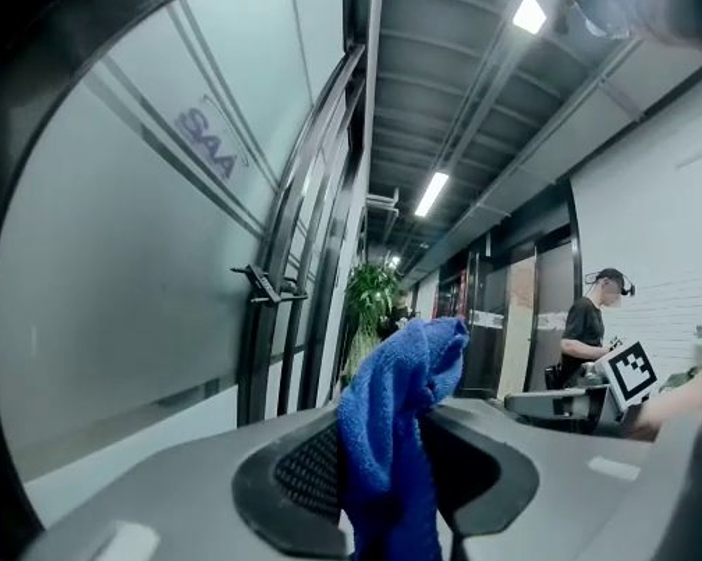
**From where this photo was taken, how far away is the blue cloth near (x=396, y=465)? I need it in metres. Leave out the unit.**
0.08

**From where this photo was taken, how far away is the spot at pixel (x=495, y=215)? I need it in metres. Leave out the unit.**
2.81

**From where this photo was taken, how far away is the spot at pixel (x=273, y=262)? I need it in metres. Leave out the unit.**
0.64

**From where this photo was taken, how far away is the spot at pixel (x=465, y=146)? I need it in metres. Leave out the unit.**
2.09

